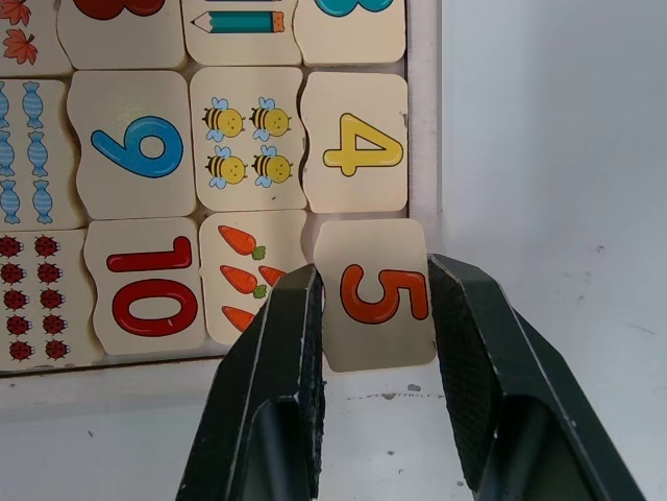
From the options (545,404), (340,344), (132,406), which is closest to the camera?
(545,404)

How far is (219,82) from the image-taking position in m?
0.101

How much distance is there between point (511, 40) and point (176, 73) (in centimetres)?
8.9

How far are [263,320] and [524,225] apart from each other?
0.282 ft

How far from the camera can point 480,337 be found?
6.7 centimetres

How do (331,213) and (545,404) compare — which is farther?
(331,213)

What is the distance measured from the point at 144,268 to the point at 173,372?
0.100 ft

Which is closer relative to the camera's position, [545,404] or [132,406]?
[545,404]

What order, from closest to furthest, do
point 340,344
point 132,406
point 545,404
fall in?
point 545,404
point 340,344
point 132,406

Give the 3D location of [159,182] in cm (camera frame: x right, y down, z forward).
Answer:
(-4.4, -1.6, 10.3)

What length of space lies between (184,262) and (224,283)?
0.011 m

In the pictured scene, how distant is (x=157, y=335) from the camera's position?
0.358 ft

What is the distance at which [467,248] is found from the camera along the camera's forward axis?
0.394 feet

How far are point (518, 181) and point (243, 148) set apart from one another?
7.8 centimetres

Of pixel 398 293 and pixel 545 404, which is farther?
pixel 398 293

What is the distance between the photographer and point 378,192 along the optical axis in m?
0.110

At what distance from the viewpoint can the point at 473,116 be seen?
0.114 meters

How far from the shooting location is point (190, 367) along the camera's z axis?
114mm

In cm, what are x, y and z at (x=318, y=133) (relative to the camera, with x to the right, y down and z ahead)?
(-0.5, -2.9, 10.6)

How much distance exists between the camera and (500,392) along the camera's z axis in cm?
6.0

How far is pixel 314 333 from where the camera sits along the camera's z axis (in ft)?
0.251

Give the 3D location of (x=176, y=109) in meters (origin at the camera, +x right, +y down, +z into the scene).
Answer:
(-0.039, -0.034, 0.100)

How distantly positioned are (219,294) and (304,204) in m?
0.033
